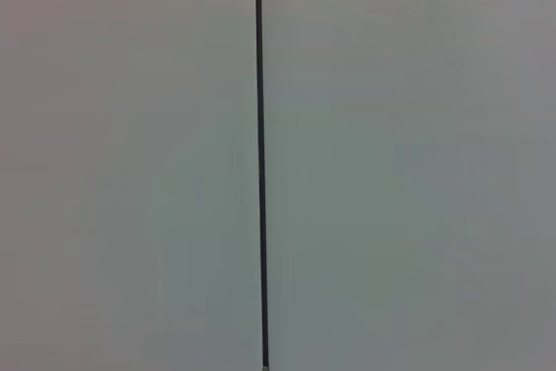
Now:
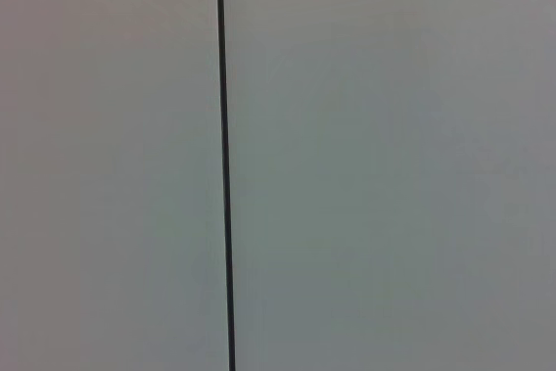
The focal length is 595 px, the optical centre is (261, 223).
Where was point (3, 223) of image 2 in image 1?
[48, 191]
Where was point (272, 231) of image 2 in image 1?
[306, 202]
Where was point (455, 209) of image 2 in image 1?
[486, 183]
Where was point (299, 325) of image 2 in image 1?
[330, 294]
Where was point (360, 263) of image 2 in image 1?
[392, 235]
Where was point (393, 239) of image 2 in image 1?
[425, 211]
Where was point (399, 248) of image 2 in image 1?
[430, 220]
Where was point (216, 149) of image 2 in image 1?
[253, 122]
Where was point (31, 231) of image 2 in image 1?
[75, 199]
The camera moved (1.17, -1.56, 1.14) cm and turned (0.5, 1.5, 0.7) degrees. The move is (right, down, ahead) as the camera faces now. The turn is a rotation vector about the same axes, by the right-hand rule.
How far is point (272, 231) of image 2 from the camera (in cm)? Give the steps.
Same point in image 1: (306, 202)
Lens distortion: small
Corrected for the turn = (306, 202) rotated by (-0.5, -1.5, -0.7) degrees = (290, 207)
Disparity in y = 207 - 231 = -24 px
Pixels from centre = 207 - 223 = -16 px
Depth = (focal length · move down - pixels from centre · move ahead) / disparity = (595 · (-1.56) - (-16) · 1.14) / (-24) = (-928.2 - (-18.24)) / (-24) = -909.96 / (-24) = 37.9 cm
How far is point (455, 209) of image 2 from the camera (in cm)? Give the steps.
Same point in image 1: (486, 183)
Lens distortion: small
Corrected for the turn = (486, 183) rotated by (-0.5, -1.5, -0.7) degrees = (468, 186)
Disparity in y = 186 - 209 = -23 px
Pixels from centre = 186 - 223 = -37 px
Depth = (focal length · move down - pixels from centre · move ahead) / disparity = (595 · (-1.56) - (-37) · 1.14) / (-23) = (-928.2 - (-42.18)) / (-23) = -886.02 / (-23) = 38.5 cm
